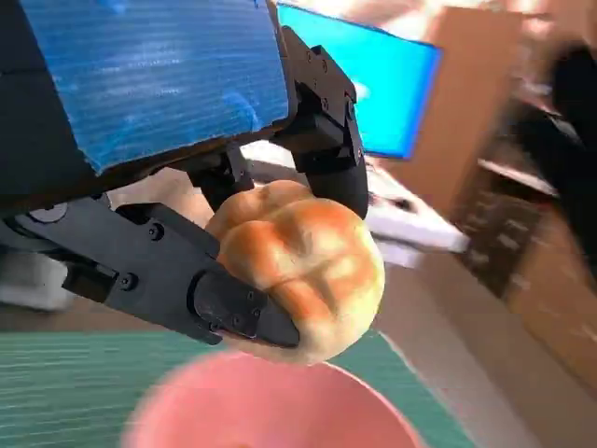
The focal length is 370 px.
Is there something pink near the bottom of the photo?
Yes, there is a round pink object near the bottom.

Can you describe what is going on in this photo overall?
A black robotic gripper is holding a golden-brown piece of bread above a pink, round object on a green surface. The background is blurred, with a bright blue screen-like panel and some brown, box-like shapes.

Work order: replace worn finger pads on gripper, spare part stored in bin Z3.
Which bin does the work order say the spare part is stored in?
The spare part is stored in bin Z3.

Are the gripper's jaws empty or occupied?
Occupied

Depth estimate for the spot at pixel (27,390), please. Round it.
32 cm

The spot at pixel (32,300) and the roll near (298,266): distance? Round it.
42 cm

The spot at pixel (397,372) vs the spot at pixel (140,408), which is nearer the lens?
the spot at pixel (140,408)

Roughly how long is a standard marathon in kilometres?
About 42 kilometres

camera to the roll near (298,266) distance pls
Round it.
14 cm

